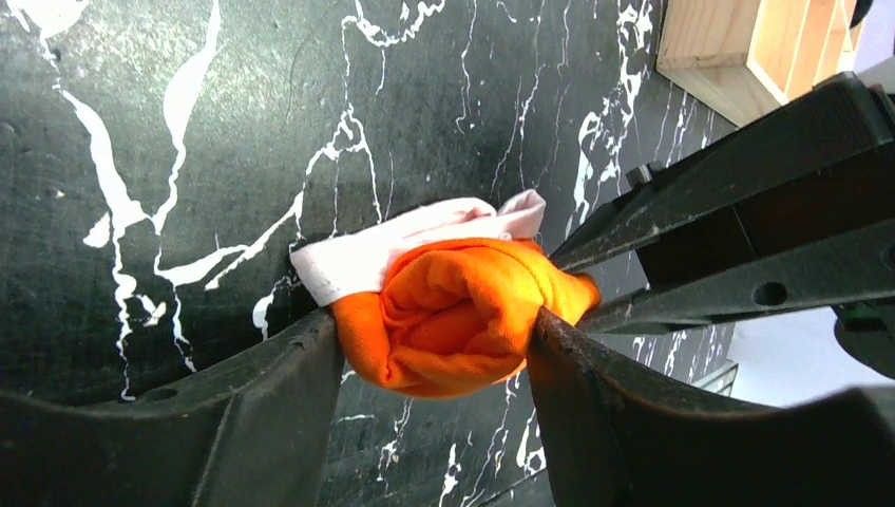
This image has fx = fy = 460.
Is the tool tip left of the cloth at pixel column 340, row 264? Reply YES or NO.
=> NO.
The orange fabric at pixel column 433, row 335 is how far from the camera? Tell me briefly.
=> The orange fabric sits 13.3 cm from the camera.
